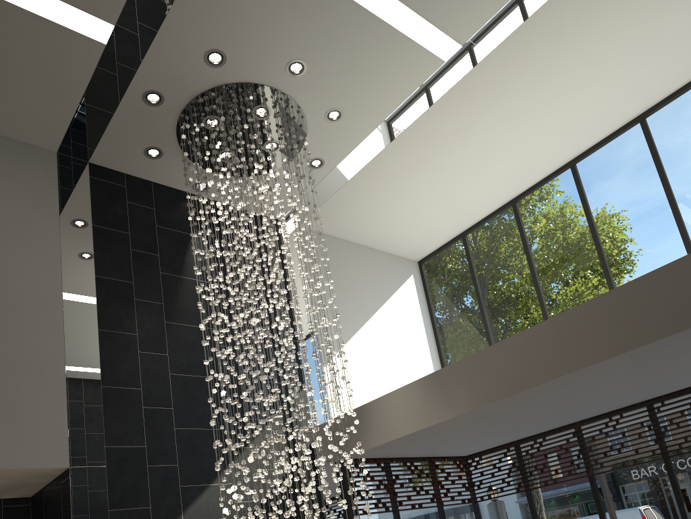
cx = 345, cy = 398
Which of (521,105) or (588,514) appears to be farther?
(588,514)

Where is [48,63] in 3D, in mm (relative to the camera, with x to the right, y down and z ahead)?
(-2432, -2742, 4761)

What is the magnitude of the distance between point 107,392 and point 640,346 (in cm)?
444

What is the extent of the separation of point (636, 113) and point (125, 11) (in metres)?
5.42

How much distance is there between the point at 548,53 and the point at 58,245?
16.3 ft

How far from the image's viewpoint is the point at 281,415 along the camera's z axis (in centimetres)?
445

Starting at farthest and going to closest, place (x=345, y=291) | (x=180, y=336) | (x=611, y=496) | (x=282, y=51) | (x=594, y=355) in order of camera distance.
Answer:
(x=345, y=291) > (x=611, y=496) > (x=180, y=336) > (x=282, y=51) > (x=594, y=355)

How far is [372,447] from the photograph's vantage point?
6.35 metres

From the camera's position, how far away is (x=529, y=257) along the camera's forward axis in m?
7.61

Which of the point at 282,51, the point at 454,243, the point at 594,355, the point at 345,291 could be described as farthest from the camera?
the point at 454,243

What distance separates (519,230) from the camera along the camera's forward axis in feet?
25.4

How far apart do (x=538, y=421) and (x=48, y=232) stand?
5.33 metres

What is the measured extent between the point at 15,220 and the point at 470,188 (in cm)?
519

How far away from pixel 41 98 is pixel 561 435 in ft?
21.1

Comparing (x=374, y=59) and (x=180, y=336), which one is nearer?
(x=374, y=59)

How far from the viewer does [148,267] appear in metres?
5.94

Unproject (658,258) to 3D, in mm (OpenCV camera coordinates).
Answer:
(3451, -1550, 6407)

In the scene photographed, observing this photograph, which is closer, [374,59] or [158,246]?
[374,59]

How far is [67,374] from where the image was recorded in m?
5.09

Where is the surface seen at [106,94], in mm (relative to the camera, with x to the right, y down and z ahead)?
(-2116, -2690, 5146)

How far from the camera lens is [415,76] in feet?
18.1

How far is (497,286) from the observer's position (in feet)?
26.2

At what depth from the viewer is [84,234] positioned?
5.61 meters
